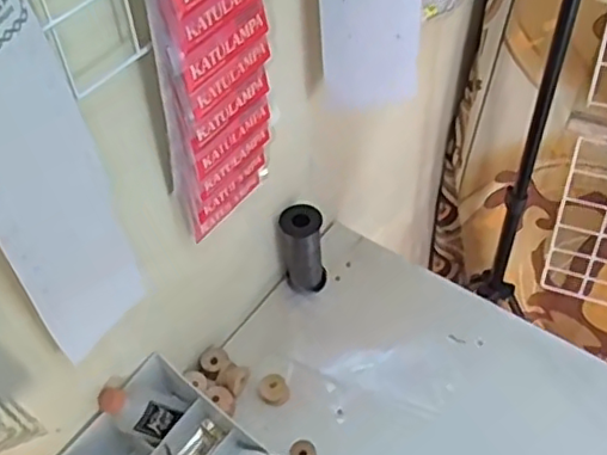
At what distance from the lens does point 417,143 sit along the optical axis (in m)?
1.127

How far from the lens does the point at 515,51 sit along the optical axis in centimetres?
101.3

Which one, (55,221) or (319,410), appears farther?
(319,410)

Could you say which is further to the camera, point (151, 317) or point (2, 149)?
point (151, 317)

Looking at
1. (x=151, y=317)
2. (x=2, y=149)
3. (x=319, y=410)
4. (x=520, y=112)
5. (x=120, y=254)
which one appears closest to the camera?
(x=2, y=149)

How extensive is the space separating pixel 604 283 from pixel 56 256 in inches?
34.52

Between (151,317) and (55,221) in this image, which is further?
(151,317)

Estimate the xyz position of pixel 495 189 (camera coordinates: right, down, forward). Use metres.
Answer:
(0.313, -0.062, 1.184)

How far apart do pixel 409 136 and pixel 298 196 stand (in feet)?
0.976

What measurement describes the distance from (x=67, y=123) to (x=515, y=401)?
554 mm

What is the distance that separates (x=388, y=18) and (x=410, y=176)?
0.482 m

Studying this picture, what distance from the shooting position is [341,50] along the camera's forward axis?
0.710 m

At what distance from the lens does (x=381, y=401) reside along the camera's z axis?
793 millimetres

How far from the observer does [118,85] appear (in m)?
0.535

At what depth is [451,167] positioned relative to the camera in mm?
1236

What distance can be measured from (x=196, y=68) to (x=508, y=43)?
60.9 centimetres

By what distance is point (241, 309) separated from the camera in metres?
0.836

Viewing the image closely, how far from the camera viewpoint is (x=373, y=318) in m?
0.861

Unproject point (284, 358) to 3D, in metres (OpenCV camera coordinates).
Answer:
(-0.021, 0.151, 0.827)

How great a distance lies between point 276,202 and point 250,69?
24.4cm

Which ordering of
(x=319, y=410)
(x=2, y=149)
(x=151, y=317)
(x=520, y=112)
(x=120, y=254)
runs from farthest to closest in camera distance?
(x=520, y=112), (x=319, y=410), (x=151, y=317), (x=120, y=254), (x=2, y=149)

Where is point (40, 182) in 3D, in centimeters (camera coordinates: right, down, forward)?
(-17.4, -3.0, 48.1)

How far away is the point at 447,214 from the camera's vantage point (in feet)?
4.326
